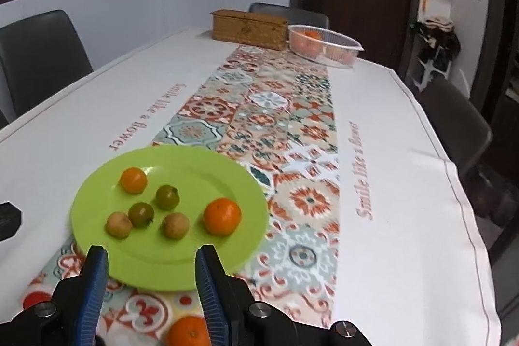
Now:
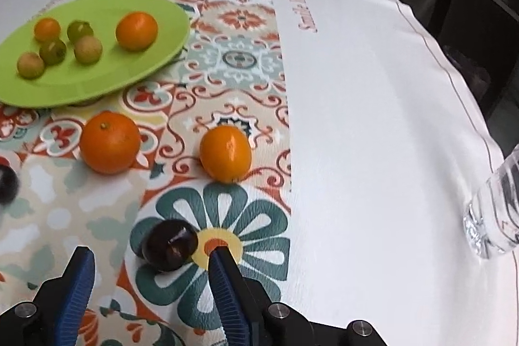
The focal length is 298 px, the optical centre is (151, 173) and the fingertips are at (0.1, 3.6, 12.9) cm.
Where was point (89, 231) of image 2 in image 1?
out of view
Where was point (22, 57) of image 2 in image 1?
[113, 216]
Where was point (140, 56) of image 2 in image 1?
[221, 243]
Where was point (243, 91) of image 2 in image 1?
[300, 294]
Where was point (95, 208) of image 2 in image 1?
out of view
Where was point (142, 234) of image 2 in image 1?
out of view
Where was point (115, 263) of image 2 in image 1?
out of view
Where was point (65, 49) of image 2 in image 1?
[153, 214]
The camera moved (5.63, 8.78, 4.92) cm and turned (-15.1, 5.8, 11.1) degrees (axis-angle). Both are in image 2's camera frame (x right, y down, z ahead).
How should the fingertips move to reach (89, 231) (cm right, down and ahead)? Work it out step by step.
Match in image 1: out of view, so can't triangulate
Depth ≈ 17.6 cm
Right of the camera = (x − centre x) × depth ÷ focal length = (89 − 151) × 17.6 ÷ 298 = -3.7 cm
Down from the camera = (y − centre y) × depth ÷ focal length = (231 − 173) × 17.6 ÷ 298 = 3.4 cm
Offset = (right, down, depth) − fingertips = (-3.7, 3.4, 17.6) − (0.1, 3.6, 12.9) = (-3.8, -0.2, 4.7) cm
Between the fingers? no
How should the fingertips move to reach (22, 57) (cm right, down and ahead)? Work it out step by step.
Match in image 1: (113, 216)
Lens distortion: too large to triangulate
Depth ≈ 25.2 cm
Right of the camera ≈ -12.4 cm
Down from the camera ≈ -11.1 cm
Offset = (right, down, depth) − fingertips = (-12.4, -11.1, 25.2) − (0.1, 3.6, 12.9) = (-12.5, -14.7, 12.3) cm
Between the fingers? no
